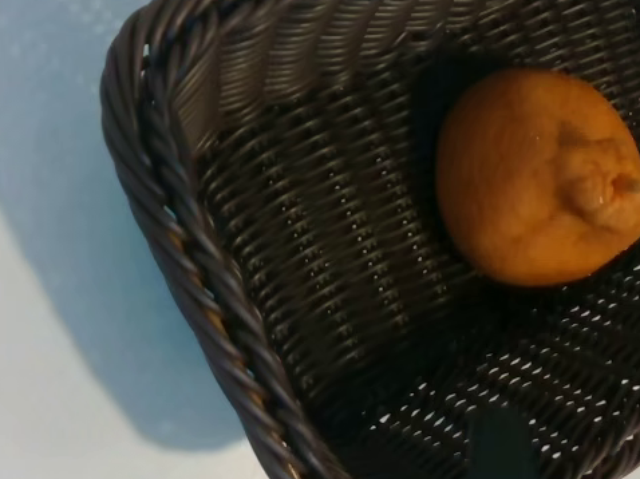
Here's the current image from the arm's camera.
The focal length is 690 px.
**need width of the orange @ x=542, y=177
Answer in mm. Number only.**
90

